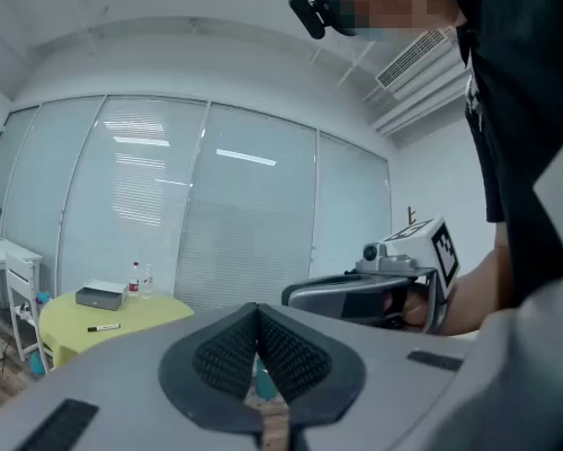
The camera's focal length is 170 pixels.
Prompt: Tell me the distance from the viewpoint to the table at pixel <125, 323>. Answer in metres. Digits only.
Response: 0.536

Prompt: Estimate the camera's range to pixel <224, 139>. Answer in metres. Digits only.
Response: 1.382

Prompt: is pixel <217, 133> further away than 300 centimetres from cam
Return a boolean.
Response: False

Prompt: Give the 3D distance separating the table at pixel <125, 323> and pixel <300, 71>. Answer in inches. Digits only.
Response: 119.3

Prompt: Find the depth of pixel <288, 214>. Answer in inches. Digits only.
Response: 60.7

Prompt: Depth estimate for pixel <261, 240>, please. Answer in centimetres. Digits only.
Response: 142.5

